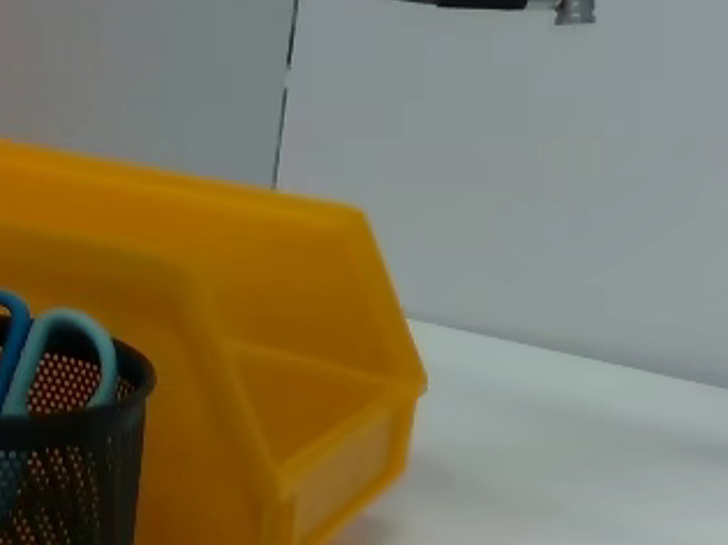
Determine the distance from the point at (x=220, y=342) to the point at (x=93, y=453). Report lengths in centimeters. Leave out the unit.
=> 8.5
Is the point at (x=255, y=206) farther from the camera than the point at (x=121, y=518), or is it the other way around?
=> point at (x=255, y=206)
Give me the depth of the point at (x=93, y=453). Report lengths in centimeters. Leave out the unit.
=> 32.2
distance the point at (x=444, y=421) and the point at (x=123, y=47)
Report lengths in centimeters. Leave out the unit.
=> 24.3
What's the range from the camera to the point at (x=220, y=342)? Report lengths in centimeters. Leave out the unit.
=> 40.1
How far do you reckon the point at (x=255, y=206) is from the point at (x=121, y=518)? Report lengths in centimeters. Leave out the unit.
=> 20.9
